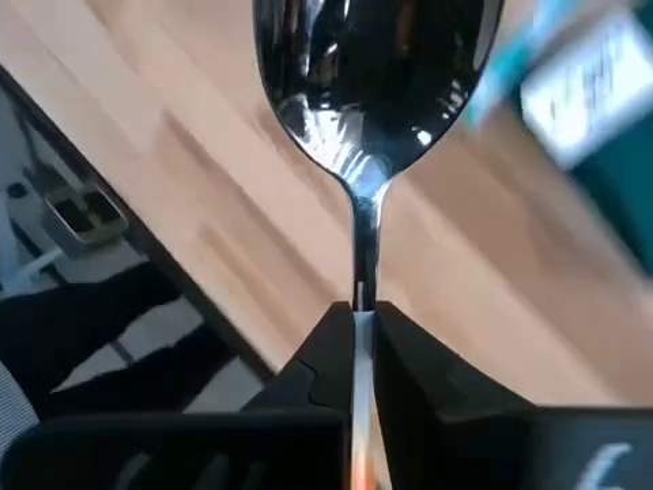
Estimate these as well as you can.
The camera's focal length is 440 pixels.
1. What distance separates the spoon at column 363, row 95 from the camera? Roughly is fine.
The spoon at column 363, row 95 sits about 9 centimeters away.
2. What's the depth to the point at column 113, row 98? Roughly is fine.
About 33 centimeters from the camera.
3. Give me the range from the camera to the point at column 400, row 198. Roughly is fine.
Looks like 26 centimeters.
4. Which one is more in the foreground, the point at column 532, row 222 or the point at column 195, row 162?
The point at column 532, row 222 is nearer the lens.
